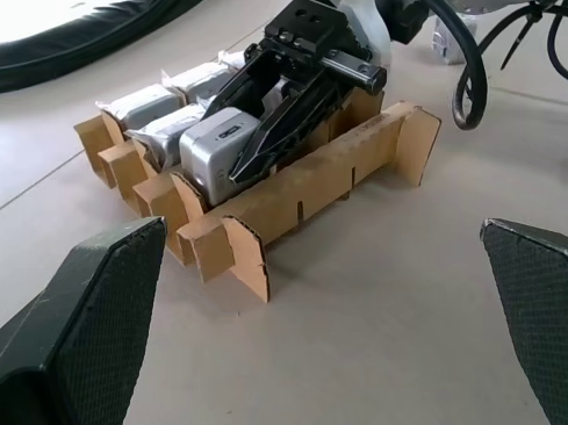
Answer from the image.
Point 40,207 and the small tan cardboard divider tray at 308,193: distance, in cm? about 16.6 cm
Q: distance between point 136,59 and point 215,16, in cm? about 12.5 cm
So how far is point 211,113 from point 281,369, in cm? about 13.5 cm
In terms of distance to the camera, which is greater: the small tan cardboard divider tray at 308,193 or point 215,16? point 215,16
